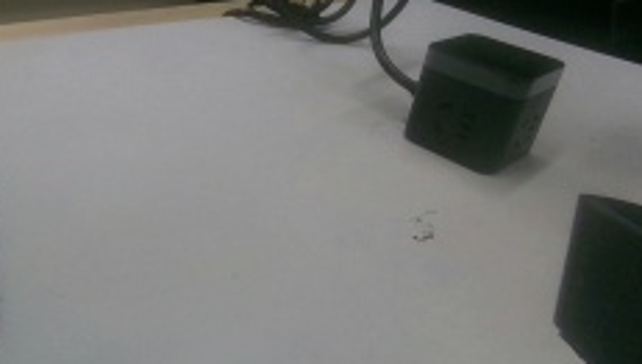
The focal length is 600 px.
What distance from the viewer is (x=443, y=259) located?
0.269m

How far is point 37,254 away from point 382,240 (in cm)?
14.5

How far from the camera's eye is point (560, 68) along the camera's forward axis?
349 millimetres

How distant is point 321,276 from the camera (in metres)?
0.240

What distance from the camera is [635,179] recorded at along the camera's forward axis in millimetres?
388

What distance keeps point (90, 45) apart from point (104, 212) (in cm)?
21.0

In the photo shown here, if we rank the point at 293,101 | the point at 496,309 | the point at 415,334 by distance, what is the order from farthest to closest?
the point at 293,101 > the point at 496,309 > the point at 415,334

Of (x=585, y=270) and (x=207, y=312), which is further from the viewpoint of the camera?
(x=207, y=312)

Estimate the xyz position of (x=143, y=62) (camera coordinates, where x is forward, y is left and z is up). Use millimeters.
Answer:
(397, 121, 82)

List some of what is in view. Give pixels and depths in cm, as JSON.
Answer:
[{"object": "cube", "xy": [484, 101], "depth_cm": 33.3}]

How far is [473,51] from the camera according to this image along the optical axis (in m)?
0.346

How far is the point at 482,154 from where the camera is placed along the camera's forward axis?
34.5cm

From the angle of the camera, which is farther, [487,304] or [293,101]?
[293,101]

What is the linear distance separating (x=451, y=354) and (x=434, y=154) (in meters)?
0.162

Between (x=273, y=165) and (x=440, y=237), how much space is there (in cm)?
8.8

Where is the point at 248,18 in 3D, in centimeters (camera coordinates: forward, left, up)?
(53.7, 6.6, 14.7)

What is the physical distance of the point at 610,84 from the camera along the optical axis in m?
0.552

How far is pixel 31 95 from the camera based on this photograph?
1.059ft
